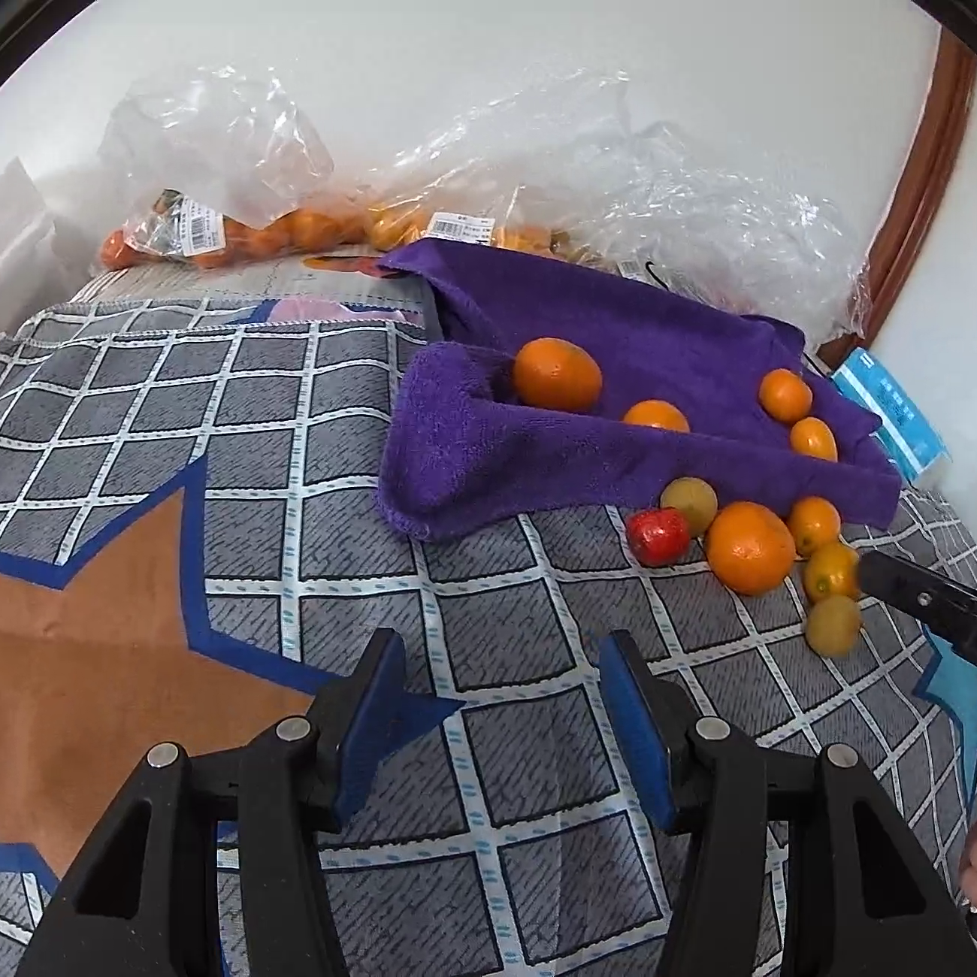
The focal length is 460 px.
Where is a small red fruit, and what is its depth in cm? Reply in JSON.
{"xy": [658, 533], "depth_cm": 15.9}
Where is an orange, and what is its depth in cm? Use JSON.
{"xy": [750, 544], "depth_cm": 16.0}
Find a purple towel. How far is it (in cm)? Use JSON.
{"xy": [470, 459], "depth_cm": 14.3}
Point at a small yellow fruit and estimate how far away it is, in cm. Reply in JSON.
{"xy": [833, 622], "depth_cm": 15.2}
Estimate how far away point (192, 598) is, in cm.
11.1
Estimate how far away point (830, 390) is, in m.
0.302
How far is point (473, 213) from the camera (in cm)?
32.0
